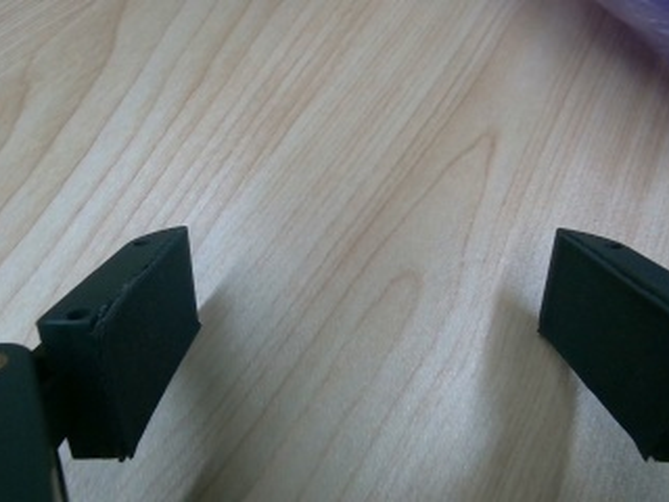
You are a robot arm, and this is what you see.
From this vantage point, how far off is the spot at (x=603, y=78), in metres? Its depth is about 0.137 metres.
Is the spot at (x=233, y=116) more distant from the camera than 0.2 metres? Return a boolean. false
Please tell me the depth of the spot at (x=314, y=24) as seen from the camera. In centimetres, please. 14.6 centimetres from the camera.
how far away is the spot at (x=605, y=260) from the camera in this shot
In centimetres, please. About 7.2 centimetres.
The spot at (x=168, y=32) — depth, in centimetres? 14.4 centimetres.
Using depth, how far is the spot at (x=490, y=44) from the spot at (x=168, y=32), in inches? I'd say 4.0 inches.
